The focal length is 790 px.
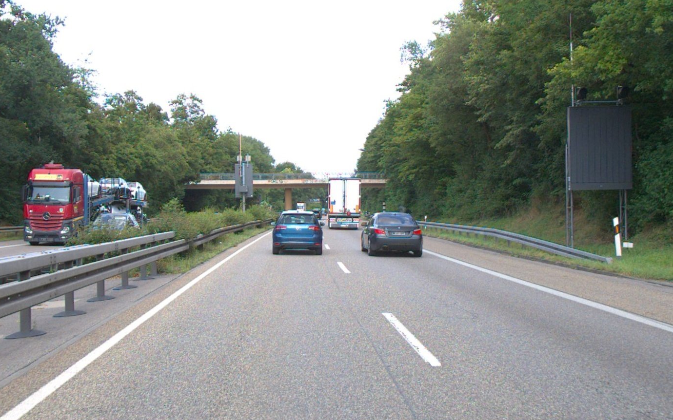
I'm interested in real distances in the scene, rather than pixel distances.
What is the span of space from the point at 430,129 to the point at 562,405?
52.0m

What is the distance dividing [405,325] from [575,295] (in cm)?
572

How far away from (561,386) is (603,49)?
62.5 ft

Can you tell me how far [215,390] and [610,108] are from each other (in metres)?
23.8

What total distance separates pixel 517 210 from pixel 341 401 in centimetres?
4195

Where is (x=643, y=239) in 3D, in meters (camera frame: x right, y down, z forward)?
(9.77, 0.92, 25.67)

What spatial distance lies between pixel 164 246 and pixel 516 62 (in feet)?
72.2

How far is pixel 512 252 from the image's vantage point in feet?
98.4

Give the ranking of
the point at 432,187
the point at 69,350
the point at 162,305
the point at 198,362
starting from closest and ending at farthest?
the point at 198,362 < the point at 69,350 < the point at 162,305 < the point at 432,187

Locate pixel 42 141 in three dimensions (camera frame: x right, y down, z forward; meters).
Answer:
(-22.00, -4.89, 57.84)

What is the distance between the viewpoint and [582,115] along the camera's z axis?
90.9 ft

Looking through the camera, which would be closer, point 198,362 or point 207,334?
point 198,362

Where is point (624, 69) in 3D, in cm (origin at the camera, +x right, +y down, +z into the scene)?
(917, -427, 2557)

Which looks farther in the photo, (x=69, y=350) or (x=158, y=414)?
(x=69, y=350)

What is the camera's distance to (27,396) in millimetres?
6545

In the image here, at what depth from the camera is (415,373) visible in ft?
25.3

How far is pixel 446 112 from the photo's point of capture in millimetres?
49922

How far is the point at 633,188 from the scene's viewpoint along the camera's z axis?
27.8 meters

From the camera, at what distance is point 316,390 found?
7.00 m

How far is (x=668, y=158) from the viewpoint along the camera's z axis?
81.6ft

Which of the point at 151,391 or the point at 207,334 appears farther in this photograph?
the point at 207,334

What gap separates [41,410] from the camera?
6.06m

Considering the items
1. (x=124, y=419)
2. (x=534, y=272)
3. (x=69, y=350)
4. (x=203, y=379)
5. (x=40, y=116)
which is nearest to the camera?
(x=124, y=419)
